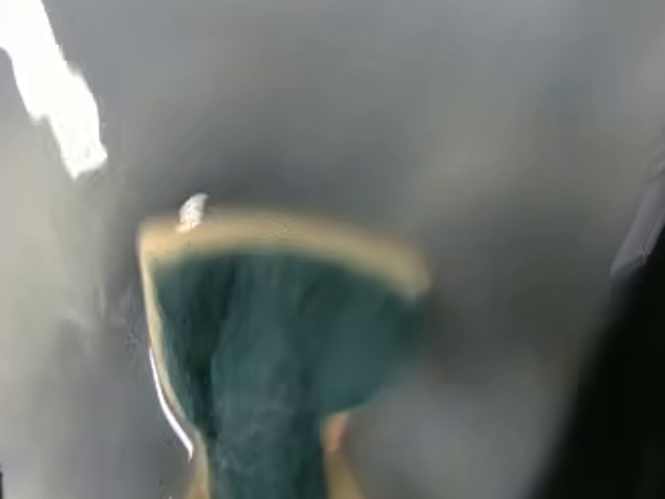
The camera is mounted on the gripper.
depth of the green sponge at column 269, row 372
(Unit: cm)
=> around 10.9 centimeters
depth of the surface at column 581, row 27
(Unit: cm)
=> around 13.9 centimeters
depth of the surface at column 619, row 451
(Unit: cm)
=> around 14.8 centimeters
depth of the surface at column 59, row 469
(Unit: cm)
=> around 14.2 centimeters
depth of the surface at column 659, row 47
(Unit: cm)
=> around 14.1 centimeters
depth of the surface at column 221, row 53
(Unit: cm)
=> around 13.5 centimeters
